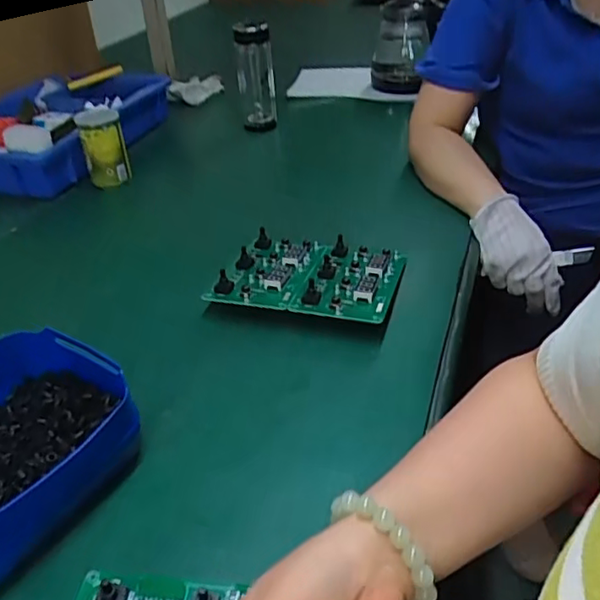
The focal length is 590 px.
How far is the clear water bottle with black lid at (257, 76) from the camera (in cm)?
112.7
